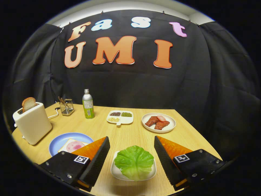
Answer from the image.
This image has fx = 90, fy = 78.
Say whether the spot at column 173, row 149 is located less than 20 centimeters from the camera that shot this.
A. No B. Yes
B. Yes

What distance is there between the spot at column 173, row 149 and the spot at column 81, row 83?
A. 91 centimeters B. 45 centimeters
A. 91 centimeters

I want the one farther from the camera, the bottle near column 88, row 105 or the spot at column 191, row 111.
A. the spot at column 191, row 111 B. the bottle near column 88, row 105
A. the spot at column 191, row 111

